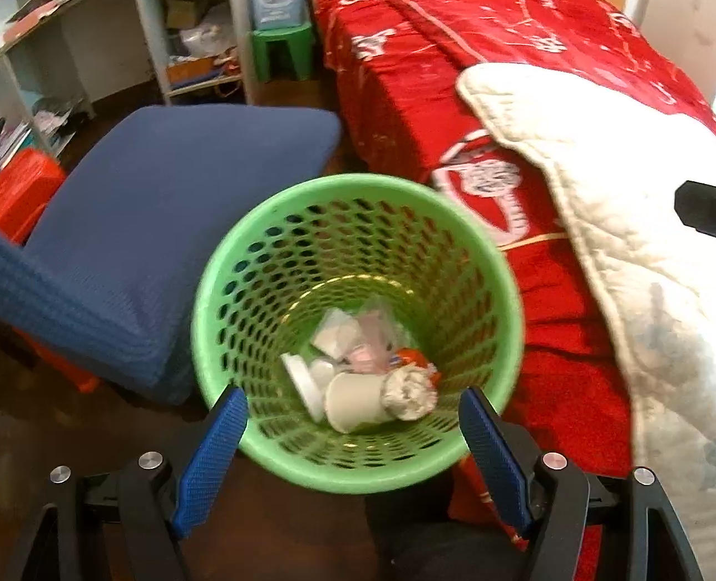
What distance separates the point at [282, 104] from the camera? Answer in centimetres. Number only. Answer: 124.1
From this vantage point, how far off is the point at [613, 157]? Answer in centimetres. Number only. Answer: 25.1
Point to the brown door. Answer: not in the image
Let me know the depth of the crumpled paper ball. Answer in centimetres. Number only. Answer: 33.5
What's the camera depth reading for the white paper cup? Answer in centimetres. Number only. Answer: 37.9
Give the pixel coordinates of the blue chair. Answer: [173, 192]
